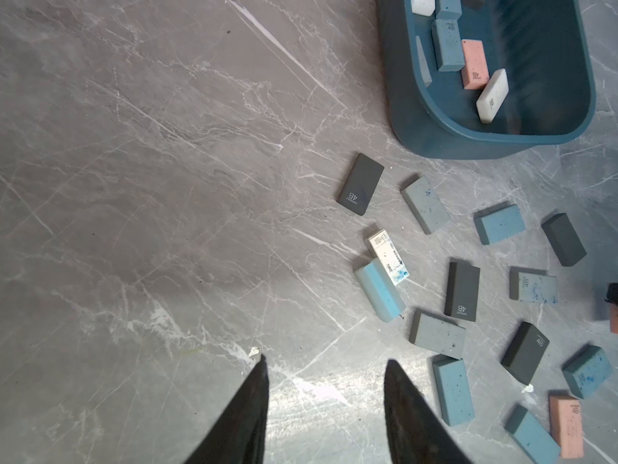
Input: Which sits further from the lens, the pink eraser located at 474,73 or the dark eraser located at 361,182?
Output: the pink eraser
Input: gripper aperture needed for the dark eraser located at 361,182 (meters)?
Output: roughly 0.025m
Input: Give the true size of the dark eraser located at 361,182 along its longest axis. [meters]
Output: roughly 0.047m
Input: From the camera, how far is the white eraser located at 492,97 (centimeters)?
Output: roughly 24.8cm
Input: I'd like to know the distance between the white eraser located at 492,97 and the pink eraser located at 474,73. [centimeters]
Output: roughly 3.0cm
